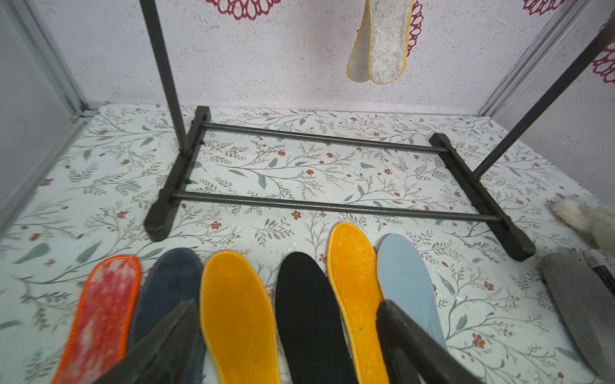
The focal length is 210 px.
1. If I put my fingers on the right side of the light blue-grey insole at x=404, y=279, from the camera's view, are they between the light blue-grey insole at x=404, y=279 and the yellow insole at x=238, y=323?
no
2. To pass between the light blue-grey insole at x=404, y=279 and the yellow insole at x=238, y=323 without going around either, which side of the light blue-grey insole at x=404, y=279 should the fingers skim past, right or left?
left
